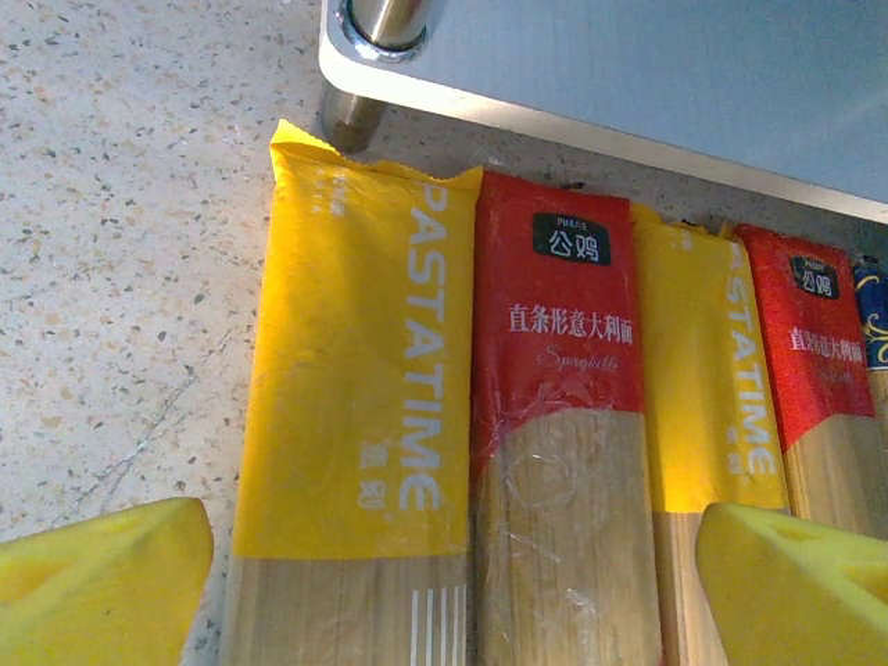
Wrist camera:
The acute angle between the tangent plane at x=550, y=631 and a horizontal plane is 10 deg.
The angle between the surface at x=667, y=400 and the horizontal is 22 deg.
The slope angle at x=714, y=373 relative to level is 1 deg.
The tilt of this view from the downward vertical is 26 deg.
